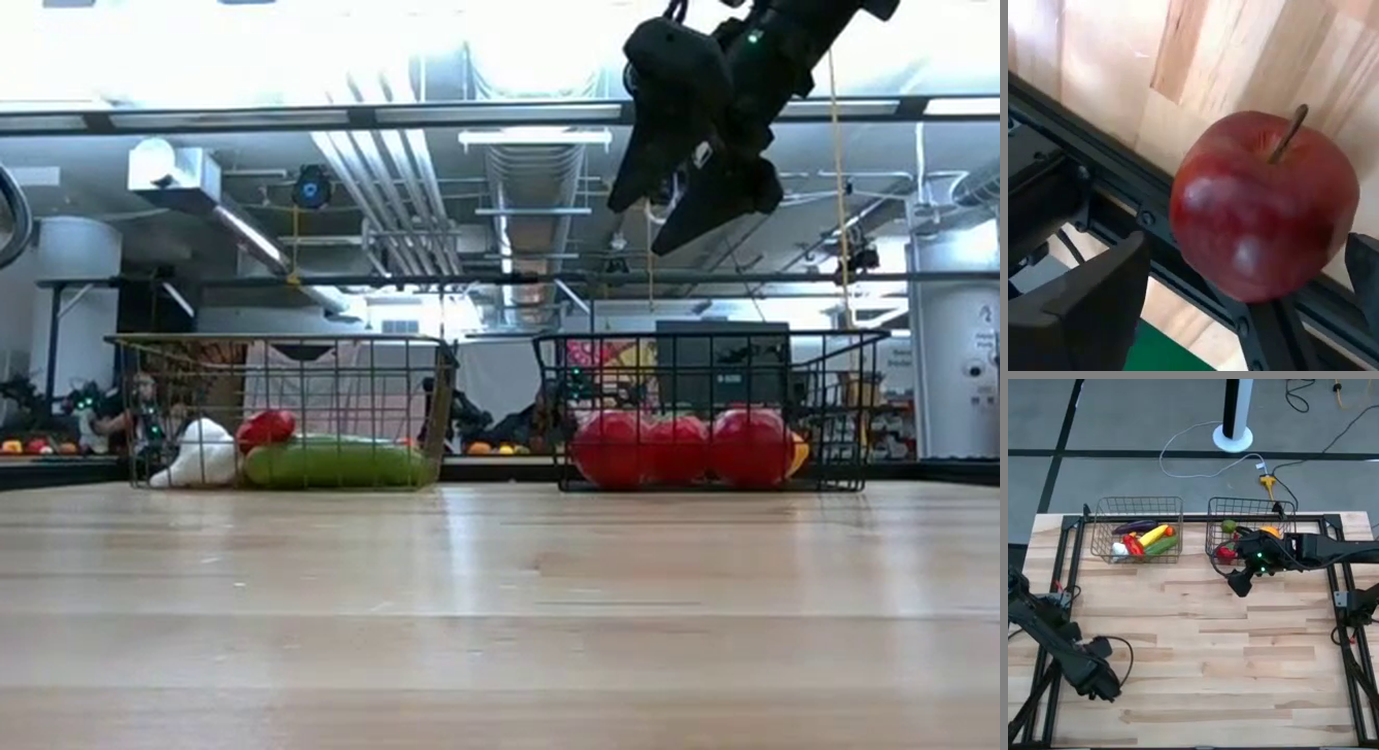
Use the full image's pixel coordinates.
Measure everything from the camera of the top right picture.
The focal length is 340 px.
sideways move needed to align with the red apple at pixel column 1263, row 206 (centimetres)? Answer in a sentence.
The lateral offset of the red apple at pixel column 1263, row 206 from the gripper fingertips is 0.4 centimeters to the right.
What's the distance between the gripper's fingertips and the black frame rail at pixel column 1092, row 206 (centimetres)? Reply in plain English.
Straight-line range from the fingertips to the black frame rail at pixel column 1092, row 206: 13.5 centimeters.
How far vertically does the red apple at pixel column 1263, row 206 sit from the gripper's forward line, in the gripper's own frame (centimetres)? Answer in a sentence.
Relative to where the jaws point in the wrist view, the red apple at pixel column 1263, row 206 is 1.4 centimeters up.
